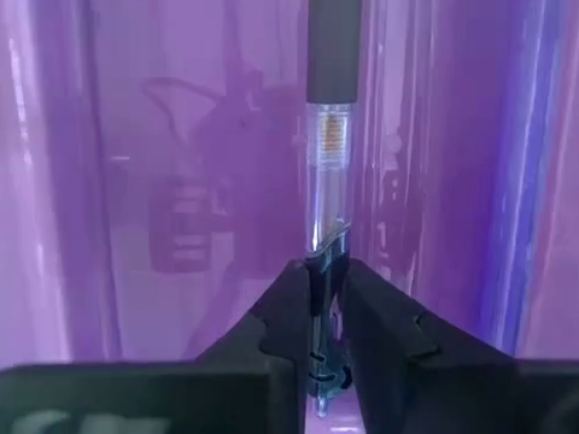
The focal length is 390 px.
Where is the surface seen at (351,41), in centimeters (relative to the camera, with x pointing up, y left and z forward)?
(4.8, -1.7, 10.6)

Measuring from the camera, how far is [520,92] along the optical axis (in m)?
0.117

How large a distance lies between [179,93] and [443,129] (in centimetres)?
8.1

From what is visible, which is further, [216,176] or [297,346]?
[216,176]

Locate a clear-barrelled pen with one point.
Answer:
(327, 157)

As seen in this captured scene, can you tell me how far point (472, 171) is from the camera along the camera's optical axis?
122 millimetres

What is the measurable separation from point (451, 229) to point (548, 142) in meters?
0.039

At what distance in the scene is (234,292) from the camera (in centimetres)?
13.0

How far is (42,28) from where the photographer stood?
10.9cm

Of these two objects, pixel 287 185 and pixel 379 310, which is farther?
pixel 287 185

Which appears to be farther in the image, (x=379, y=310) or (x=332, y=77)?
(x=332, y=77)

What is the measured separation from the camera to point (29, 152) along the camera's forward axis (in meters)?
0.117

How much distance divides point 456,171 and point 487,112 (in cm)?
1.9

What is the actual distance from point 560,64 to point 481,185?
0.041m

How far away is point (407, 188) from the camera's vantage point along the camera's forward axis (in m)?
0.123

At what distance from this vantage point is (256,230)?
12.6 centimetres

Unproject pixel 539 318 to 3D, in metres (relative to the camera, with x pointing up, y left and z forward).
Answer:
(-0.035, -0.085, 0.132)

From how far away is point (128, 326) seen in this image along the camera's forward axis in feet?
0.433
